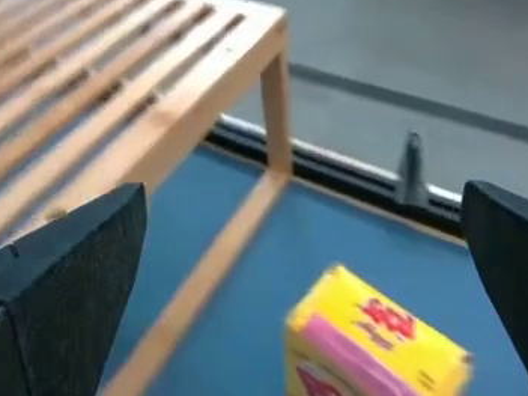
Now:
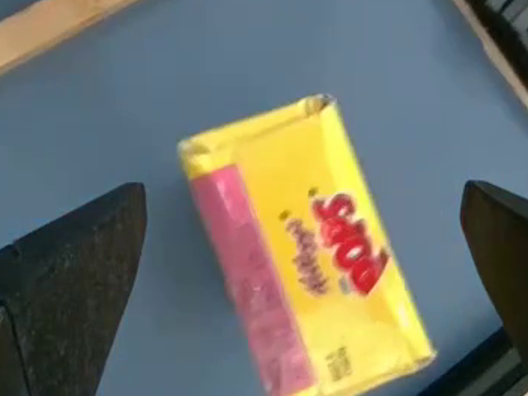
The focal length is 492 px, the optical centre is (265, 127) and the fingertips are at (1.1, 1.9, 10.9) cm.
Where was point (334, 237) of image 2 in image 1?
[380, 319]
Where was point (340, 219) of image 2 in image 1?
[378, 309]
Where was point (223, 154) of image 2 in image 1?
[306, 312]
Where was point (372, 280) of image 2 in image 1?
[412, 330]
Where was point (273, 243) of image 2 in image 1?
[353, 337]
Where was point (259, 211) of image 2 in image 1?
[338, 327]
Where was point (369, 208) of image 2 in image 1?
[388, 300]
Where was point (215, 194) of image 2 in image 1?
[314, 332]
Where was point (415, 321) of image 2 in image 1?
[447, 340]
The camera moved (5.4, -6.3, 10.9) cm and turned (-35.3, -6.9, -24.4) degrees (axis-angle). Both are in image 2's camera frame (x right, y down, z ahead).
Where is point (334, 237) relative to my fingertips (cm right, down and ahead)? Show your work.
In image 1: (380, 319)
Lens distortion: small
Corrected for the turn = (380, 319) rotated by (35.3, 6.9, 24.4) degrees = (411, 56)
Parallax in y = 56 - 237 = -181 px
Pixels from centre = 56 - 127 = -71 px
Depth = (focal length * move down - pixels from centre * move ahead) / parallax = (492 * (-6.3) - (-71) * 10.9) / (-181) = (-3099.6 - (-773.9)) / (-181) = -2325.7 / (-181) = 12.8 cm
Right of the camera = (x - centre x) * depth / focal length = (334 - 265) * 12.8 / 492 = 1.8 cm
Down from the camera = (y - centre y) * depth / focal length = (237 - 127) * 12.8 / 492 = 2.9 cm
From the fingertips = (right, down, depth) - fingertips = (1.8, 2.9, 12.8) - (1.1, 1.9, 10.9) = (0.7, 1.0, 1.9) cm
Between the fingers? maybe
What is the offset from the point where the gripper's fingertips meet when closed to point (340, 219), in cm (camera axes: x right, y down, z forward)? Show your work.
In image 1: (378, 309)
Lens distortion: small
Corrected for the turn = (378, 309) rotated by (35.3, 6.9, 24.4) degrees = (414, 48)
Parallax in y = 48 - 219 = -171 px
Pixels from centre = 48 - 127 = -79 px
Depth = (focal length * move down - pixels from centre * move ahead) / parallax = (492 * (-6.3) - (-79) * 10.9) / (-171) = (-3099.6 - (-861.1)) / (-171) = -2238.5 / (-171) = 13.1 cm
Right of the camera = (x - centre x) * depth / focal length = (340 - 265) * 13.1 / 492 = 2.0 cm
Down from the camera = (y - centre y) * depth / focal length = (219 - 127) * 13.1 / 492 = 2.4 cm
From the fingertips = (right, down, depth) - fingertips = (2.0, 2.4, 13.1) - (1.1, 1.9, 10.9) = (0.9, 0.5, 2.2) cm
Between the fingers? no
